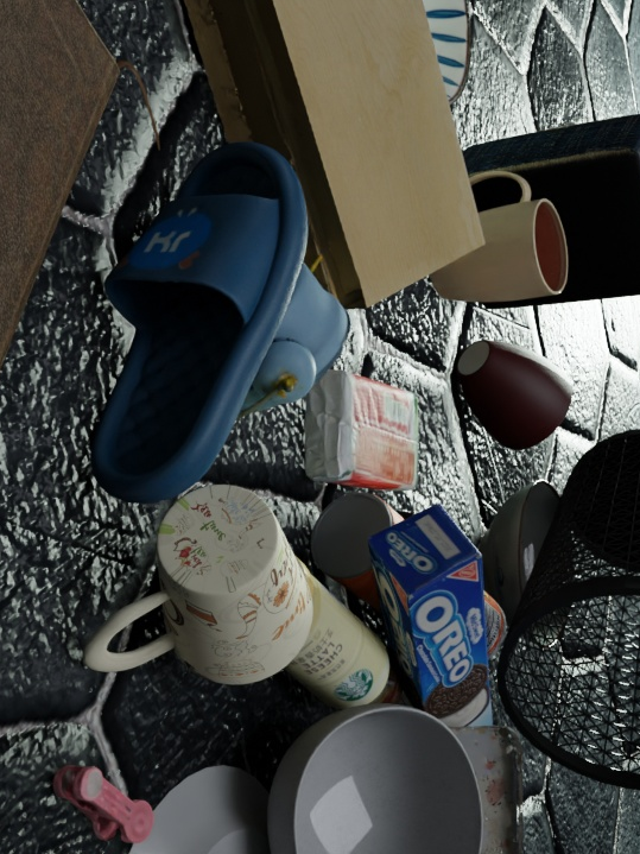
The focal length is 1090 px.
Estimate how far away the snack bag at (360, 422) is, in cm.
77.9
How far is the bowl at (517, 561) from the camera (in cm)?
100.2
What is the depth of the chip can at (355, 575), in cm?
80.5
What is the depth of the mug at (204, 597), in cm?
55.3
